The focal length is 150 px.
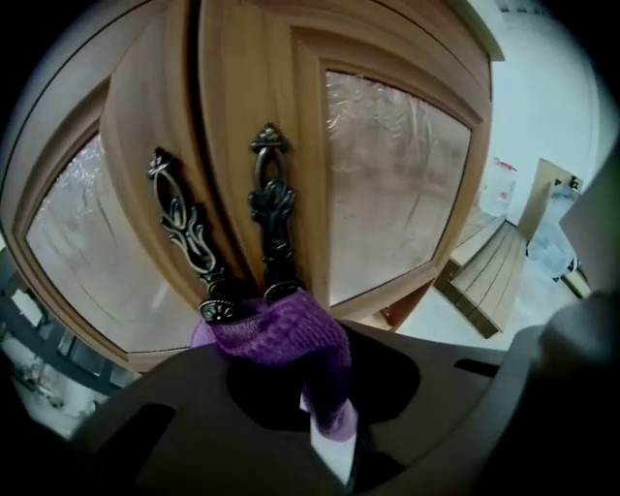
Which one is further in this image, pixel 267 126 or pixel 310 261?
pixel 310 261

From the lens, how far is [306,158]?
7.2 centimetres

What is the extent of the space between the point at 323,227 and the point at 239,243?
54mm

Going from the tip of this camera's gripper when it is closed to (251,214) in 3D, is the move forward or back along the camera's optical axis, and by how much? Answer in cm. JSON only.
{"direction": "back", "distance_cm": 3.9}

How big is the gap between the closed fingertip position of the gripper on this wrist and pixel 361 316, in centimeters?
9.2

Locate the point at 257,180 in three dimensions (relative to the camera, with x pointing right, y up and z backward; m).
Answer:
(-0.028, 0.032, -0.064)

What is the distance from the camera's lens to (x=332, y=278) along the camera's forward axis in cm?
12.8

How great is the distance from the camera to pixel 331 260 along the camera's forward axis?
4.64 inches

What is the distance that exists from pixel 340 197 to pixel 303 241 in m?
0.040

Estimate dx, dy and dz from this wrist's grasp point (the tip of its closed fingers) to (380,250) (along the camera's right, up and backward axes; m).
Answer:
(0.053, 0.051, -0.021)

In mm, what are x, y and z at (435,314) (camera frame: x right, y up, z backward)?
(547, -303, -523)

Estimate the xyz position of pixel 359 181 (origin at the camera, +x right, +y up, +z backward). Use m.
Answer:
(0.032, 0.048, -0.098)

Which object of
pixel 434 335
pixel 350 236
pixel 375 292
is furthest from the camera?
pixel 434 335

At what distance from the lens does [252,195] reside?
66 millimetres

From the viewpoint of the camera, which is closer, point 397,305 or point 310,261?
point 310,261

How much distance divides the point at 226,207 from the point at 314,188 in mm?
50

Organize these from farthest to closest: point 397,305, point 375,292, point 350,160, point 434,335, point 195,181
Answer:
point 434,335 → point 397,305 → point 375,292 → point 350,160 → point 195,181

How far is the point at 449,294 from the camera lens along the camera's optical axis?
54.1 centimetres

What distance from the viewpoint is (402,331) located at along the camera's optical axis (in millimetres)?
498

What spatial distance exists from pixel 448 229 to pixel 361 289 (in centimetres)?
14.7

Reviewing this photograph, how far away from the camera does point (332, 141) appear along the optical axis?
7.8 centimetres

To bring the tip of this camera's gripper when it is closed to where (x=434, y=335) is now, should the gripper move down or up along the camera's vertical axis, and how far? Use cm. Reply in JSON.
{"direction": "down", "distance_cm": 31.3}

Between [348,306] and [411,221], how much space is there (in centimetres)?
11.2

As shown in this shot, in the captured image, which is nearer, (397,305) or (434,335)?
(397,305)

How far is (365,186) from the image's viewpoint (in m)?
0.100

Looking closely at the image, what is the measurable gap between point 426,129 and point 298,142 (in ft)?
0.403

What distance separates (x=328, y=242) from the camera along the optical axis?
0.109 m
